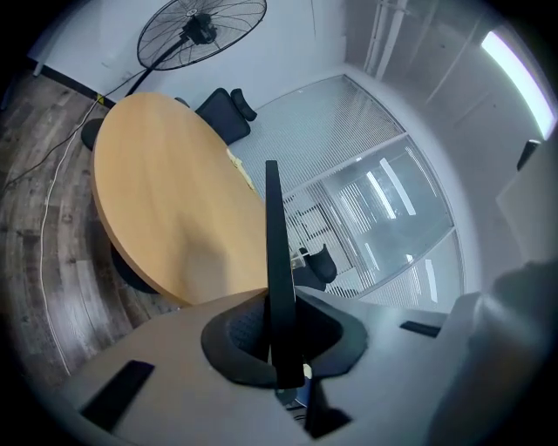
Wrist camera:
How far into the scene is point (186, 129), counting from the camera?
Somewhere near 371 mm.

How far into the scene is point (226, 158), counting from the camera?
Somewhere near 671 mm.

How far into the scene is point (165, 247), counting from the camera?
Somewhere near 167 mm.

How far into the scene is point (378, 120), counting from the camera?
Somewhere near 965 mm.

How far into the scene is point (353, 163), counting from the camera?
Somewhere near 1023 mm.

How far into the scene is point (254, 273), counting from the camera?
Somewhere near 391 mm.

